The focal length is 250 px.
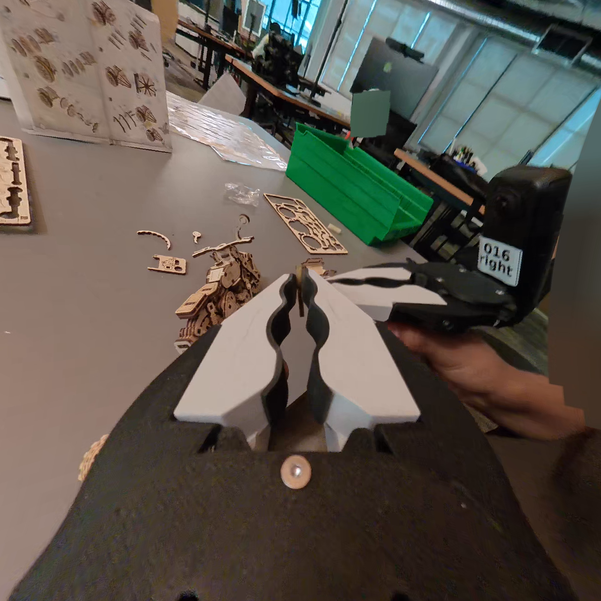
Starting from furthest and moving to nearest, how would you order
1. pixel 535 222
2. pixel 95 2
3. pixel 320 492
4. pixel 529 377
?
pixel 95 2 > pixel 529 377 > pixel 535 222 > pixel 320 492

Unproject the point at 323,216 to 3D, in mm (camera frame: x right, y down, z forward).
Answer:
(46, -170, 511)

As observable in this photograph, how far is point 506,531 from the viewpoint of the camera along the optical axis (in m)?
0.046

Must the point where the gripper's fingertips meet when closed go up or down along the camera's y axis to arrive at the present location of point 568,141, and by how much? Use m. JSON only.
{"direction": "up", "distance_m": 2.901}

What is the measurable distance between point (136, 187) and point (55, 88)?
13.4 cm

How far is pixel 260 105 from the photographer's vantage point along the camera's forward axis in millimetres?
2838

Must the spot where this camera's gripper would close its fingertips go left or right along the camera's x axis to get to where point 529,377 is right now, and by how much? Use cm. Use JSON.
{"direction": "right", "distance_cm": 19.8}

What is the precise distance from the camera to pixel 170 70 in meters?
3.858

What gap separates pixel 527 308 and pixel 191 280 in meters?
0.294

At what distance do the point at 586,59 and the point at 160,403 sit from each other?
6920mm

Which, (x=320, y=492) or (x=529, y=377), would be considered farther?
(x=529, y=377)

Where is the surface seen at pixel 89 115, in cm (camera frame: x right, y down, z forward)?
(-27.3, -24.0, 32.7)

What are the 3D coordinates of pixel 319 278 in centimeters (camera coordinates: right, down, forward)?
(0.9, -1.1, 12.4)

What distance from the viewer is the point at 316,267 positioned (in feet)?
1.122

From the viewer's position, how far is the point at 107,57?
1.070 ft

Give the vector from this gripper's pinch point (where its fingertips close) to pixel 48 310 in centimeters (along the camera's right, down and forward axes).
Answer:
(-17.6, 2.1, 2.3)

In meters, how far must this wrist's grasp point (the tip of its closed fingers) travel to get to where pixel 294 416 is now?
0.118

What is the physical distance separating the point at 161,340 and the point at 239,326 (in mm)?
134

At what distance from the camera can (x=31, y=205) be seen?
0.755 feet

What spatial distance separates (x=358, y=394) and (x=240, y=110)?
292.5 cm

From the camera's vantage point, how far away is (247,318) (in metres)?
0.098

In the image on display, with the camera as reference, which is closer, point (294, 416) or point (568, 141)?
point (294, 416)

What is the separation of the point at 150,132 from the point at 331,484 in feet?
1.662

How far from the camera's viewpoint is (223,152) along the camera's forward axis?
0.511 metres

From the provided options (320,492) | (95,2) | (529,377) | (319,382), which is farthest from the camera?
(95,2)

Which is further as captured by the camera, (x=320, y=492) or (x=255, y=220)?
(x=255, y=220)

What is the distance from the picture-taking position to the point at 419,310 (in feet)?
0.548
